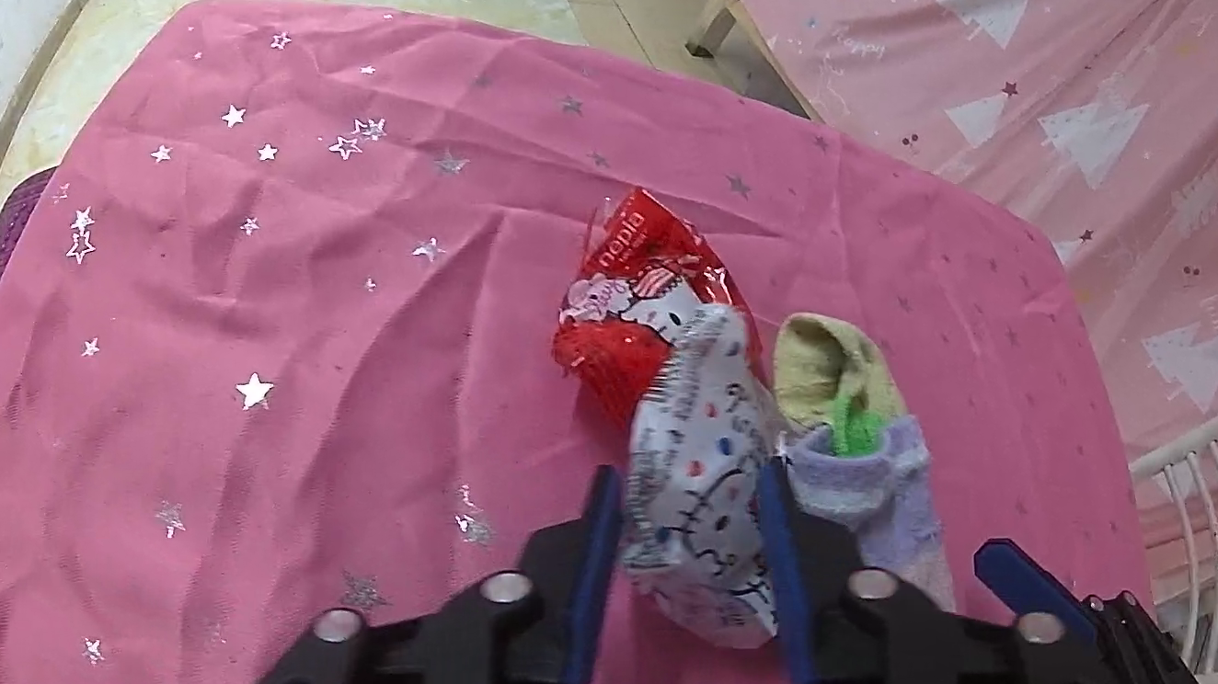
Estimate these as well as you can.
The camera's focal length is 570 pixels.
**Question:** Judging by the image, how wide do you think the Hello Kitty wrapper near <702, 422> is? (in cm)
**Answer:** 2.7 cm

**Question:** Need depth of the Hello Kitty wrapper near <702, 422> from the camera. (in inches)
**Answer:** The Hello Kitty wrapper near <702, 422> sits about 4.8 in away.

